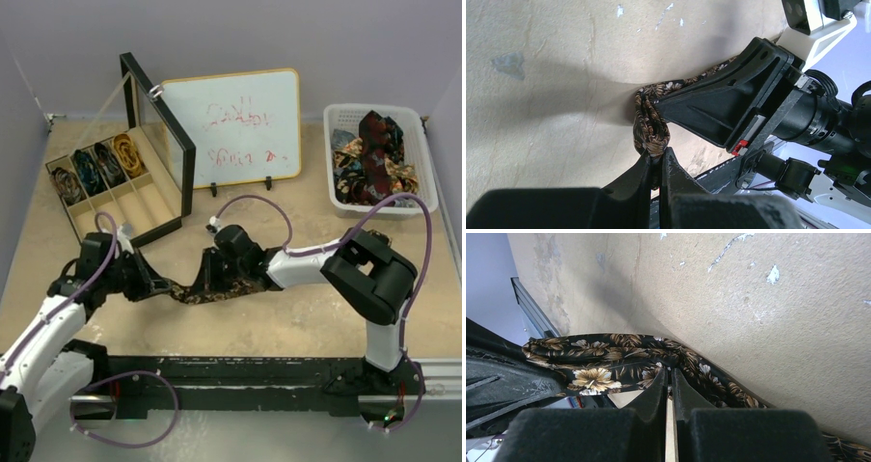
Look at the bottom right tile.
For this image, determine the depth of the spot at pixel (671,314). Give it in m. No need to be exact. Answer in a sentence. The z-distance from the camera to the spot at pixel (671,314) is 0.14 m.
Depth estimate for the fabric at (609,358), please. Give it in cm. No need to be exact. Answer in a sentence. In camera coordinates, the fabric at (609,358) has a depth of 14 cm.
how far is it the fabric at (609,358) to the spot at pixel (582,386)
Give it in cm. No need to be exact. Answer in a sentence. In the real scene, the fabric at (609,358) and the spot at pixel (582,386) are separated by 3 cm, point to point.
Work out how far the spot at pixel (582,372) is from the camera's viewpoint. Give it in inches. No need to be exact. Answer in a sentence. From the lens, the spot at pixel (582,372) is about 5 in away.
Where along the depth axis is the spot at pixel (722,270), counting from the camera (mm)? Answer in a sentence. The spot at pixel (722,270) lies at roughly 105 mm from the camera.
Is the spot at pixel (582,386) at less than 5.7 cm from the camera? No.
